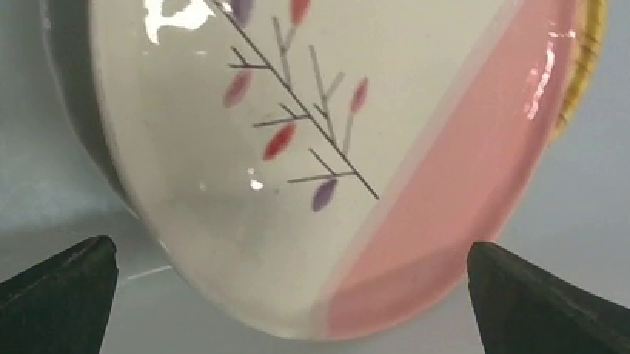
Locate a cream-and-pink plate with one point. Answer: (324, 66)
